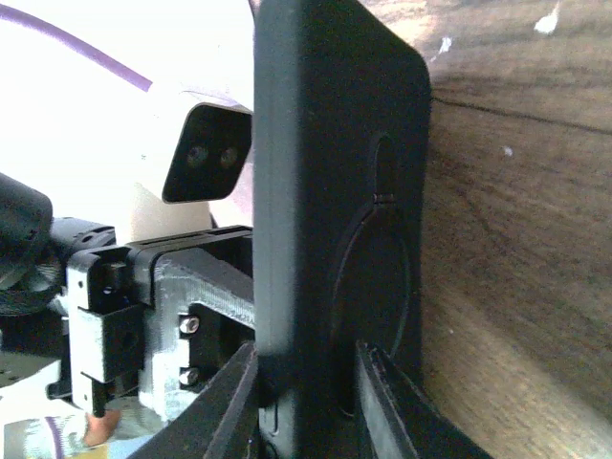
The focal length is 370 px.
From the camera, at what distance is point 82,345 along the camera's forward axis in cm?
13.7

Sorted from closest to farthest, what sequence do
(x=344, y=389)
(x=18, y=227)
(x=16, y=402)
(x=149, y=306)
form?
(x=344, y=389), (x=149, y=306), (x=18, y=227), (x=16, y=402)

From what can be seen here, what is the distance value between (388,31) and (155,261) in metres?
0.108

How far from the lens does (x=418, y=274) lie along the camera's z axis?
127 millimetres

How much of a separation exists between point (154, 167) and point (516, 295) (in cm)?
12.6

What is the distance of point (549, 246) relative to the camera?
9.1 cm

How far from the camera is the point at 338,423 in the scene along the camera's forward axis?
0.085m

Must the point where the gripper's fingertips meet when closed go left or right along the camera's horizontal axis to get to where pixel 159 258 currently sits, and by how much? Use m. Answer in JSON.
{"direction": "left", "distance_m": 0.055}

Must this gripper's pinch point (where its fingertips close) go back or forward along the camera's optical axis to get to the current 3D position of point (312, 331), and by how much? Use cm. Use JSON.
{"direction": "back", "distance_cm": 1.8}

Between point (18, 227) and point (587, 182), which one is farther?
point (18, 227)

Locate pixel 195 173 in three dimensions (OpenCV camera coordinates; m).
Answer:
(-0.043, -0.022, 0.146)

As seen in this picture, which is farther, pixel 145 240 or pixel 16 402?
pixel 16 402

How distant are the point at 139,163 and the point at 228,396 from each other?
0.105m

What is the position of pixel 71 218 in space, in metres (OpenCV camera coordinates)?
(-0.137, -0.006, 0.217)

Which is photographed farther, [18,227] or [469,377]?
[18,227]

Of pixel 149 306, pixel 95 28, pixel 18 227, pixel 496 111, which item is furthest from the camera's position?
pixel 95 28

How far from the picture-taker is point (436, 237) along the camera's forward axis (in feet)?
0.407

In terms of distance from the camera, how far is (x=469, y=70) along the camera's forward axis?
109 mm

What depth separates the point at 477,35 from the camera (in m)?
0.106

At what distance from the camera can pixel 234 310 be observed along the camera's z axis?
12.9cm

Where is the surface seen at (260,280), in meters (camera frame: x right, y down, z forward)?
(-0.009, 0.011, 0.081)

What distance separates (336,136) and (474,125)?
0.053 meters

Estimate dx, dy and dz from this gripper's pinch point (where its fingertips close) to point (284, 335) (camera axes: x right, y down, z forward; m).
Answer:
(-0.006, -0.012, -0.017)

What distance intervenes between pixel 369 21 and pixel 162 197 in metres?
0.094

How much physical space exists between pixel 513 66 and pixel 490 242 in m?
0.047

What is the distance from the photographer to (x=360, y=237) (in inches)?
3.58

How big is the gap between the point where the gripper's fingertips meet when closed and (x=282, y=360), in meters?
0.020
